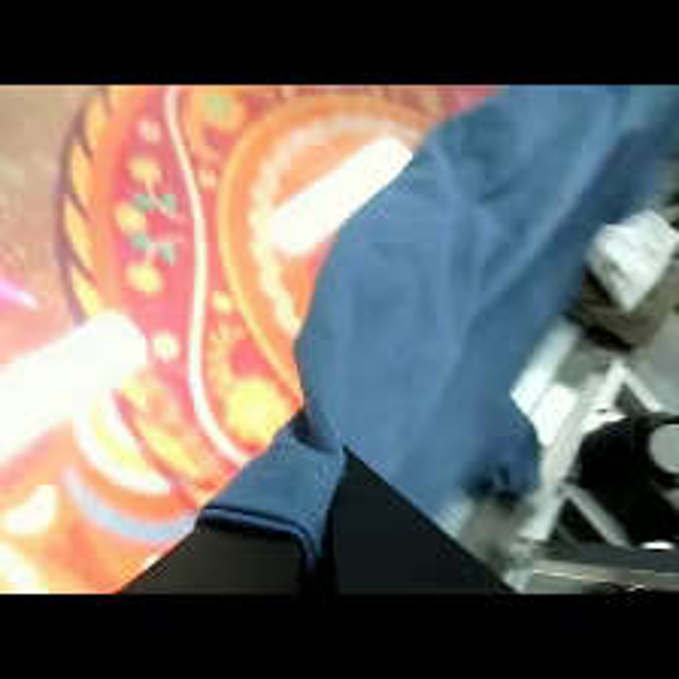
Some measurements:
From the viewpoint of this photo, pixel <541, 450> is 79.1 cm away.
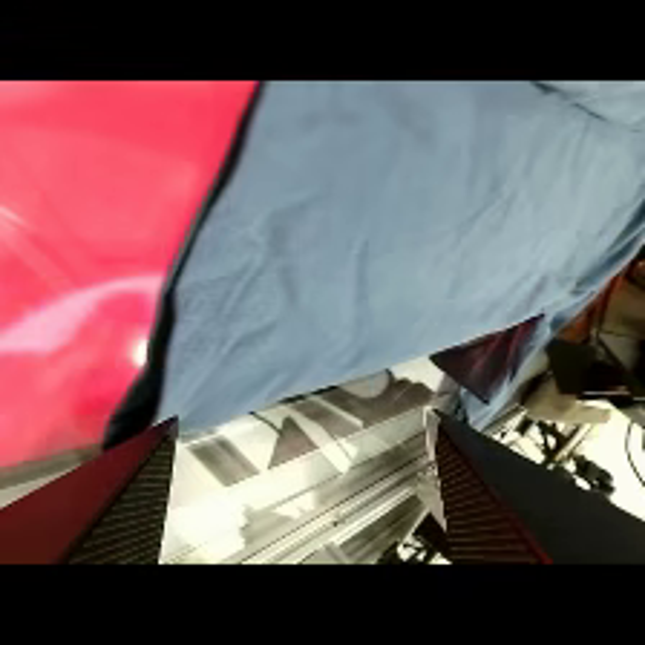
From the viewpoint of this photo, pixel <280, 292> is 26.5 cm away.
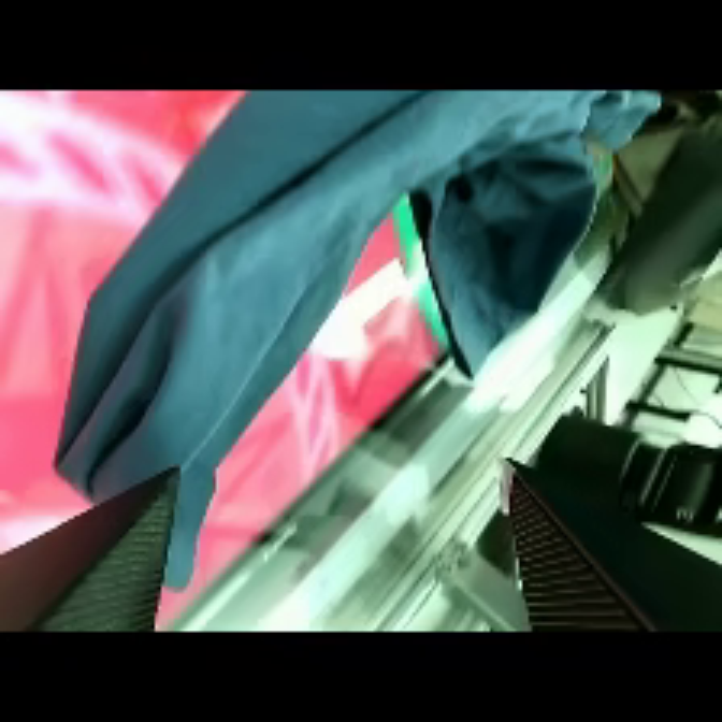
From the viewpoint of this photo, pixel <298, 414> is 40.2 cm away.
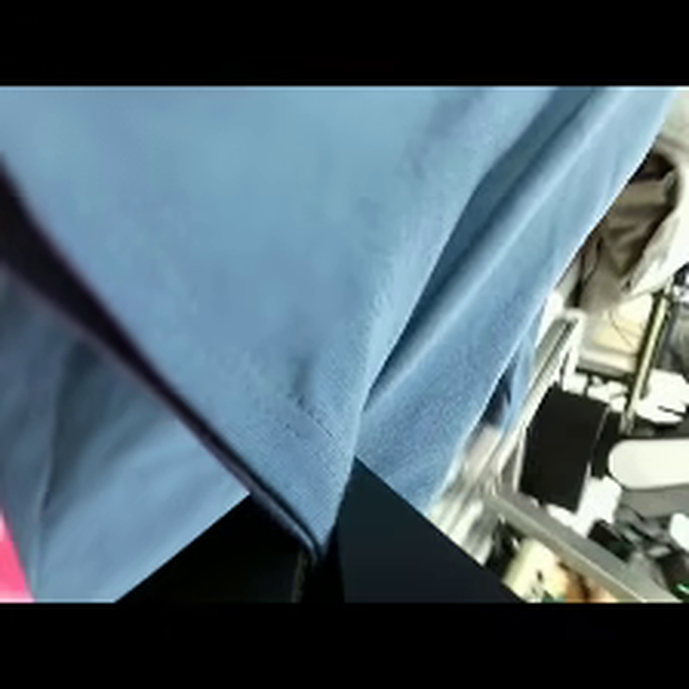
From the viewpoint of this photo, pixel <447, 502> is 66.6 cm away.
